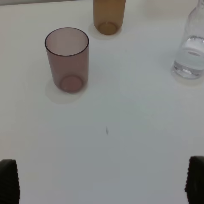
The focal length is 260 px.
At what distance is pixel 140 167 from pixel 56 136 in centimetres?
12.9

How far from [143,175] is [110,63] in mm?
224

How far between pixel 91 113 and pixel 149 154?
110 millimetres

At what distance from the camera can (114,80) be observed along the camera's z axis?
18.14 inches

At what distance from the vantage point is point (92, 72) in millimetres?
473

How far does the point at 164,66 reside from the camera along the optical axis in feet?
1.60

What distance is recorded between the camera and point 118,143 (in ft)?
1.24

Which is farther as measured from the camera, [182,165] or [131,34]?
[131,34]

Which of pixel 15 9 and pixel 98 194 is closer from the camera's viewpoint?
pixel 98 194

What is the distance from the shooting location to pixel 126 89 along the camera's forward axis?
0.45 meters

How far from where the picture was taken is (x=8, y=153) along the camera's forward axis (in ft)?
1.19

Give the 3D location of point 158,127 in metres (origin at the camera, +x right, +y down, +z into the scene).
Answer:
(0.086, 0.039, 0.399)

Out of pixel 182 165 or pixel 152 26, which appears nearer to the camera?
pixel 182 165

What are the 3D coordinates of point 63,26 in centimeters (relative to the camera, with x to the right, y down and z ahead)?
(-8.4, -16.4, 56.2)

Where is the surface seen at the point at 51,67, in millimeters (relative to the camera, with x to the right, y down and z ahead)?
(-81, -55, 410)

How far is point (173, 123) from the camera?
405mm

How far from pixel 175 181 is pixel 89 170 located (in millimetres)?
114

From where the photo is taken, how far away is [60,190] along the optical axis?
0.33m

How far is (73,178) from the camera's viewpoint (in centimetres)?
34.3

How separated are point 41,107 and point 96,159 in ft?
0.43

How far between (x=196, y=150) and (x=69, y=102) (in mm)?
206
